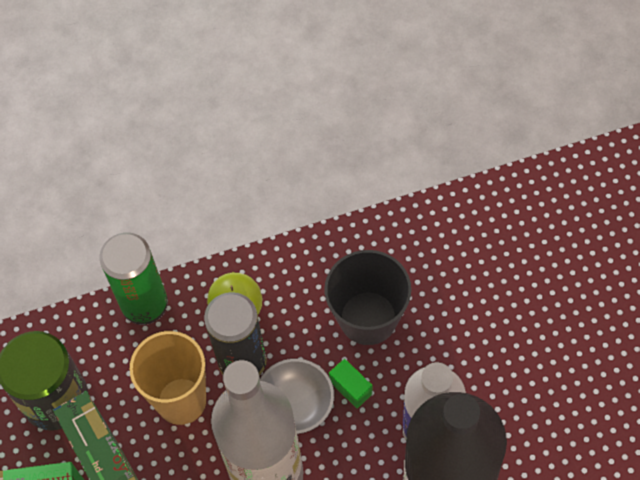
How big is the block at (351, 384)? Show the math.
True span ~ 4.7 cm
Opposite edges: (335, 367), (366, 399)
Span in the image = sqrt((366 - 335)**2 + (399 - 367)**2) = 45 px
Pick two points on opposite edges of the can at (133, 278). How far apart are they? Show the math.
True span ~ 5.1 cm
Opposite edges: (111, 287), (157, 270)
Span in the image = sqrt((157 - 111)**2 + (287 - 270)**2) = 49 px
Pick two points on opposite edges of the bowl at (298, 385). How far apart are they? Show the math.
True span ~ 7.8 cm
Opposite edges: (282, 361), (323, 420)
Span in the image = sqrt((323 - 282)**2 + (420 - 361)**2) = 72 px
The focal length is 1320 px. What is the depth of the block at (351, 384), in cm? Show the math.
Depth = focal length * true span / span in the image = 1320 * 4.7 / 45 = 137.9 cm
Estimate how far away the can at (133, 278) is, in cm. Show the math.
Depth = focal length * true span / span in the image = 1320 * 5.1 / 49 = 137.4 cm
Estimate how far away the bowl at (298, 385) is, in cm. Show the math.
Depth = focal length * true span / span in the image = 1320 * 7.8 / 72 = 143.0 cm
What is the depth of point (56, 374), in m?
1.33
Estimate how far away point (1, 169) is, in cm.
250.4
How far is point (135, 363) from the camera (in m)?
1.34
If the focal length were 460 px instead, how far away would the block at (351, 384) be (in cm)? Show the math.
Depth = focal length * true span / span in the image = 460 * 4.7 / 45 = 48.0 cm
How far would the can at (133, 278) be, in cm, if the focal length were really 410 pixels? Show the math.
Depth = focal length * true span / span in the image = 410 * 5.1 / 49 = 42.7 cm
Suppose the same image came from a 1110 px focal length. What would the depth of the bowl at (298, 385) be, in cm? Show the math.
Depth = focal length * true span / span in the image = 1110 * 7.8 / 72 = 120.2 cm
